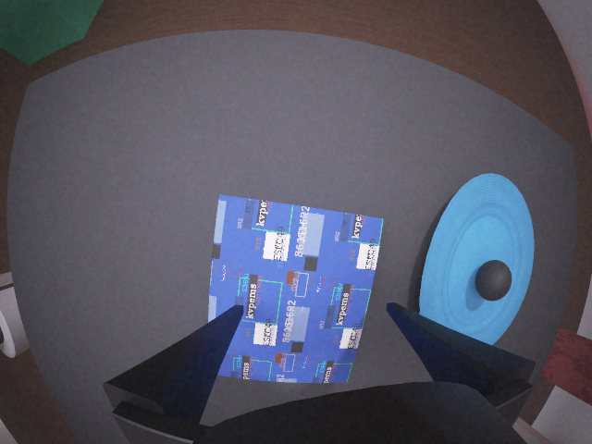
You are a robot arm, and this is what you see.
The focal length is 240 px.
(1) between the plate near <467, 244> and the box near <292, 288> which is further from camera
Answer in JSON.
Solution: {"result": "plate"}
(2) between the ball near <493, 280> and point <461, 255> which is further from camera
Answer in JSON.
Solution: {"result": "point <461, 255>"}
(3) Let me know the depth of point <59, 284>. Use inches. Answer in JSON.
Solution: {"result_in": 5.6}
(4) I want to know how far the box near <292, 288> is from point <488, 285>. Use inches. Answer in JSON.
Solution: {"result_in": 6.7}
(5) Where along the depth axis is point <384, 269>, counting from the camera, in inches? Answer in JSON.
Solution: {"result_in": 6.9}
